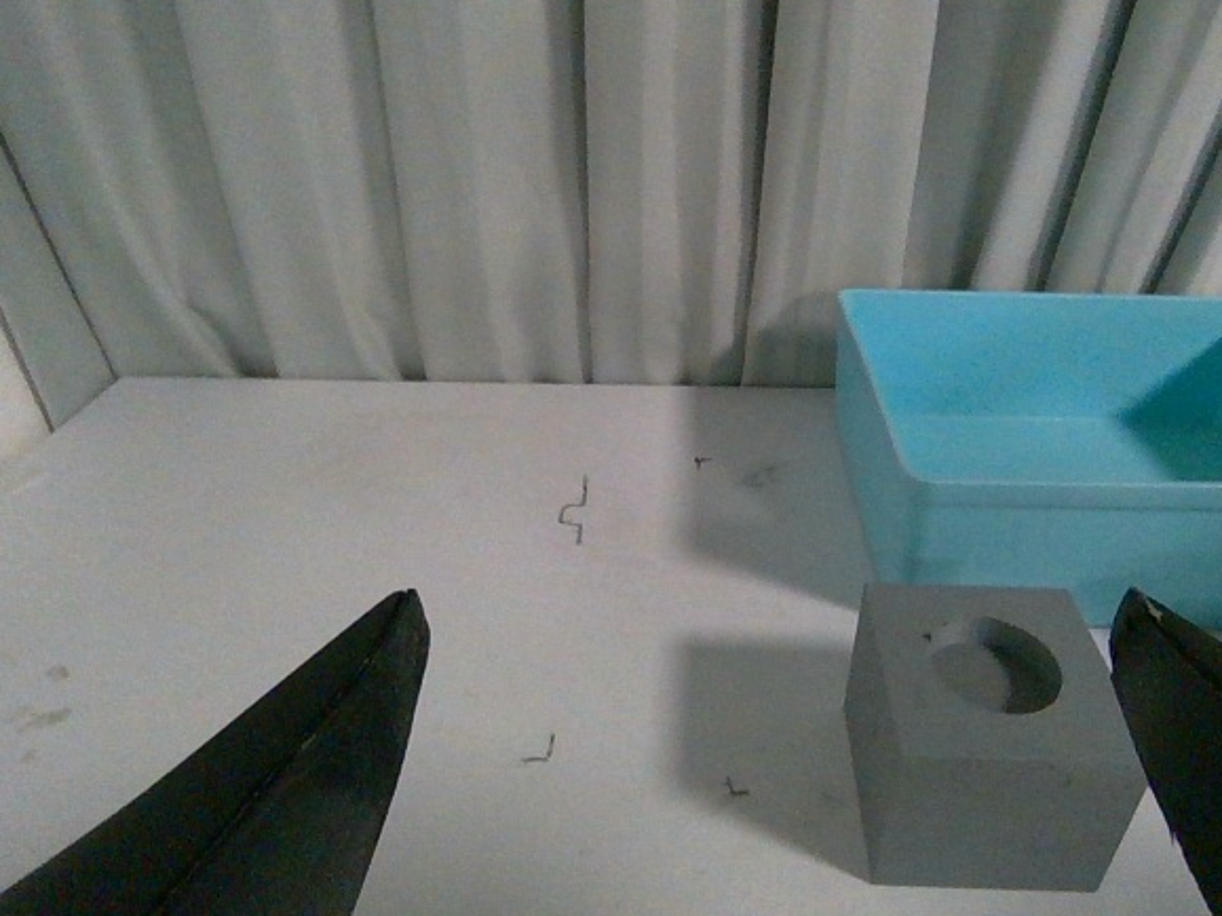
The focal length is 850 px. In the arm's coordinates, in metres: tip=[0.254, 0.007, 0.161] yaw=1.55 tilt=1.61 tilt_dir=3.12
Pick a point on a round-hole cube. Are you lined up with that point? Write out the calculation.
Round-hole cube: pixel (986, 756)
Where the gripper would land if lowered straight down: below the picture
Gap right in the picture ≈ 0.105 m
Gap up in the picture ≈ 0.123 m
Picture right, in the arm's axes = (cos(yaw), sin(yaw)) = (cos(1.55), sin(1.55)) = (0.021, 1.000)
Picture up, in the arm's axes = (-sin(yaw), cos(yaw)) = (-1.000, 0.021)
Move = gap right × picture right + gap up × picture up = 0.105 × (0.021, 1.000) + 0.123 × (-1.000, 0.021) = (-0.121, 0.108) m
New position = tip + move = (0.254, 0.007) + (-0.121, 0.108) = (0.133, 0.115) m
Length of the move = √((-0.121)² + 0.108²) = 0.162 m
Lined up (within 0.02 m)? 0.162 ≥ 0.02, so no
